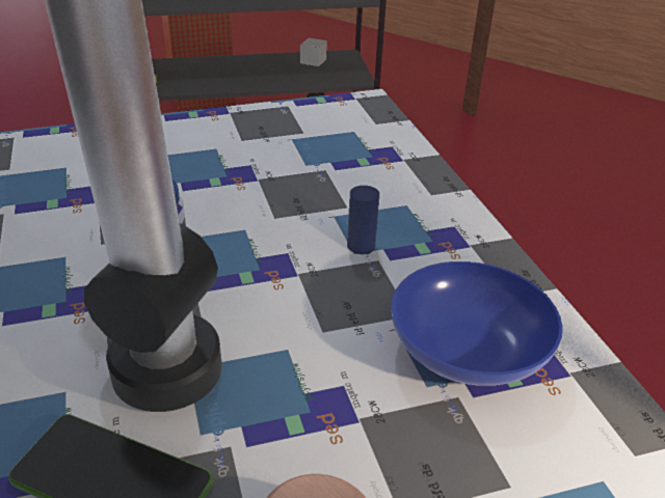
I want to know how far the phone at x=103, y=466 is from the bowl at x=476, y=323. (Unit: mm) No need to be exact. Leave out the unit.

372

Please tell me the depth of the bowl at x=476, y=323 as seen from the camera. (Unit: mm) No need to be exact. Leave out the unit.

694

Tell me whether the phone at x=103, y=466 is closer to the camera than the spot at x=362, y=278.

yes

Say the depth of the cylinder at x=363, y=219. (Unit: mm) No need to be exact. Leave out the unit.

756

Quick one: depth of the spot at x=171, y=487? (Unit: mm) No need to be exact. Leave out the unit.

527

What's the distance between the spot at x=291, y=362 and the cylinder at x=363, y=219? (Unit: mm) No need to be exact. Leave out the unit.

190

